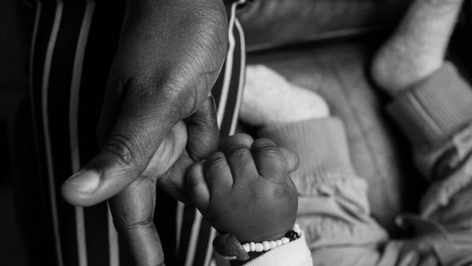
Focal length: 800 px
How far is the beaded bracelet at (274, 243) from where the picture was taken?
a: 359 mm
b: 649 mm

a

distance from camera to the baby sock at (419, 38)?
a: 521 mm
b: 4776 mm
c: 1090 mm
d: 2281 mm

a

From where the camera sits, does point (40, 123) lie nearer than point (299, 129)?
a: Yes
b: No

a

How far is point (327, 171) from where the picture was taken?
a: 909 mm
b: 489 mm
c: 1689 mm
d: 263 mm

b

